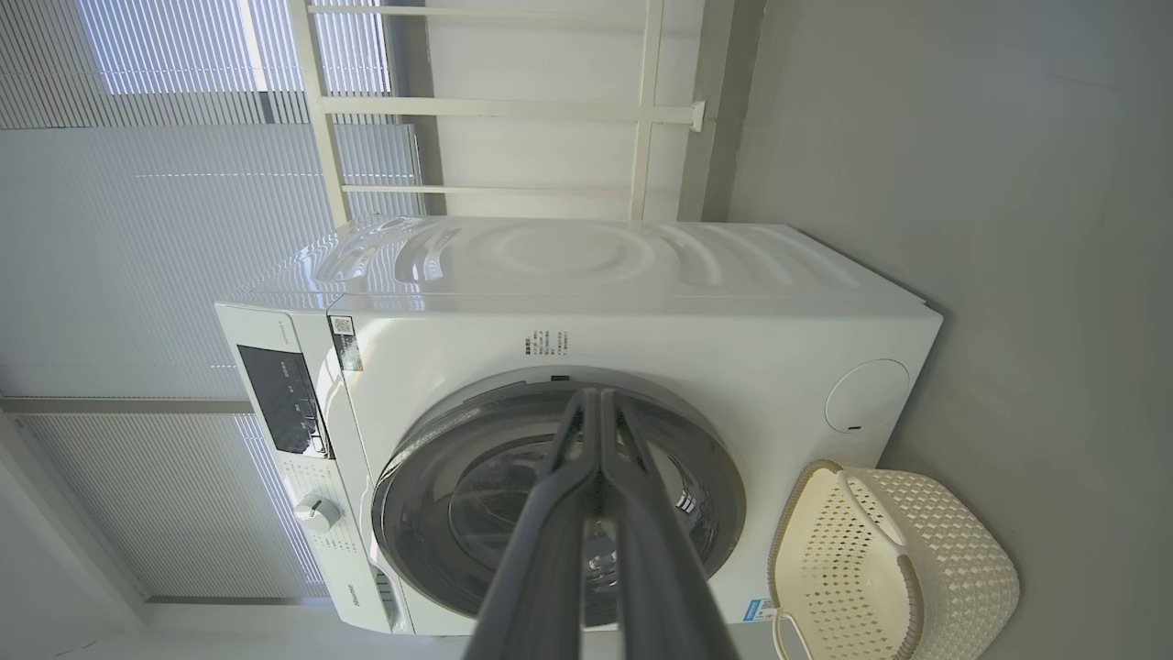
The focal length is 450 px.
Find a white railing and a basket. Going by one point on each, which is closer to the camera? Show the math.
White railing: at (641, 113), depth ≈ 106.2 cm
Basket: at (918, 574), depth ≈ 38.8 cm
Depths: 38.8 < 106.2
Answer: basket
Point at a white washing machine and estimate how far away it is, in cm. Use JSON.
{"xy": [422, 337], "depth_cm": 46.6}
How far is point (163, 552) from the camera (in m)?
1.865
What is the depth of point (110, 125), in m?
1.162
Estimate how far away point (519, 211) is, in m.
1.208
